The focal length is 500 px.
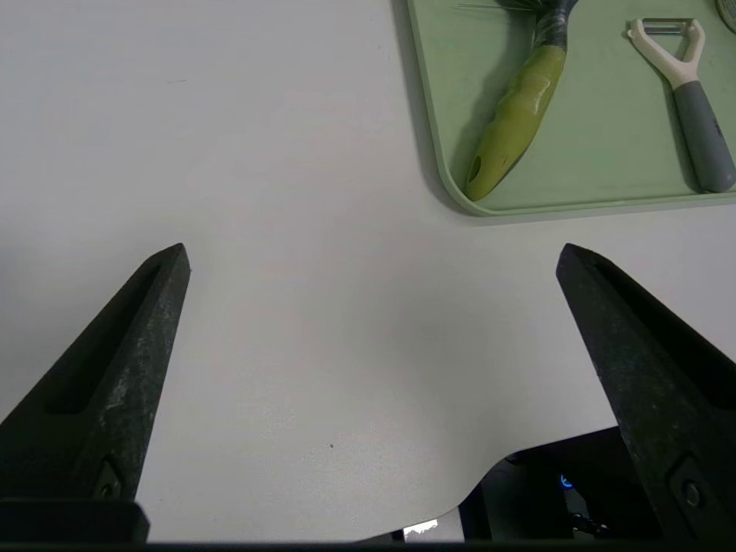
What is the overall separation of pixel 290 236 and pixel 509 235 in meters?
0.14

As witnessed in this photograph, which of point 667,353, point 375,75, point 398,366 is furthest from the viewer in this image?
point 375,75

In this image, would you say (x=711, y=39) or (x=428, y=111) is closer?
(x=428, y=111)

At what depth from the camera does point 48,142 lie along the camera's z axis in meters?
0.24

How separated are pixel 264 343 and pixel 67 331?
97 millimetres

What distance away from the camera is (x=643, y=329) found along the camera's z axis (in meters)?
0.10

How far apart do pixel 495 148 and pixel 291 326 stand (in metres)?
0.16

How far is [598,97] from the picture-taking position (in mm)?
371

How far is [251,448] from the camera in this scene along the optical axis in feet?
0.83

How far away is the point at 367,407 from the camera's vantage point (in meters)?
0.28

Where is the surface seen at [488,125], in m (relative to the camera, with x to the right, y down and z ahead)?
(0.074, -0.094, 0.313)

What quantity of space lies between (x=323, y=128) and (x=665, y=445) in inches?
9.75

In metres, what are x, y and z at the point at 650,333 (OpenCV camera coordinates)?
(0.053, 0.011, 0.097)

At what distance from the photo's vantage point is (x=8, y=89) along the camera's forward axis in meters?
0.24

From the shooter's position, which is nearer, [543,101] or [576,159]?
[543,101]

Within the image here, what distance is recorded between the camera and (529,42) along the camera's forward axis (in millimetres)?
356

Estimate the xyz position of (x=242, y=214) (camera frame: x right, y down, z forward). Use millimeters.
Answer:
(-70, -34, 269)

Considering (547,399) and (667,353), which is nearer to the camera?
(667,353)

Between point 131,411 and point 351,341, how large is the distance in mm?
198

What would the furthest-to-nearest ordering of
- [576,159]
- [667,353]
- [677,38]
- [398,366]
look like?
[677,38] → [576,159] → [398,366] → [667,353]

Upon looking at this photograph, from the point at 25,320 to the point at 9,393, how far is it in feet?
0.11

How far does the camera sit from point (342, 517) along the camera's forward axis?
26.3cm

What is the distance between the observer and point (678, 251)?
0.38 m
